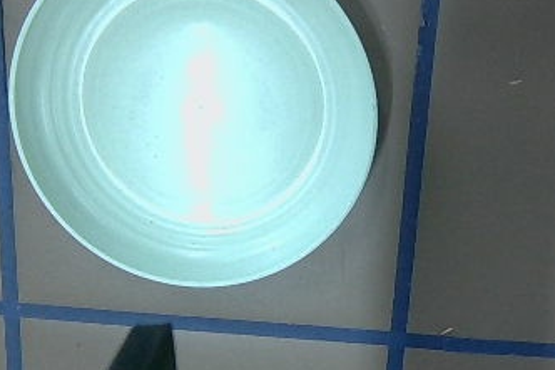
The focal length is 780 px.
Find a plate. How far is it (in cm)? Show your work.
Position in the image: (193, 94)
Edge pixels: (10, 105), (375, 105)
Size in pixels = 375 - 10 = 365 px
Real size ≈ 19.3 cm
Depth = focal length × real size / size in pixels = 780 × 19.3 / 365 = 41.2 cm
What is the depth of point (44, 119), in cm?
42.4
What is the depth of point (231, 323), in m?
0.473
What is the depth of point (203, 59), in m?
0.422
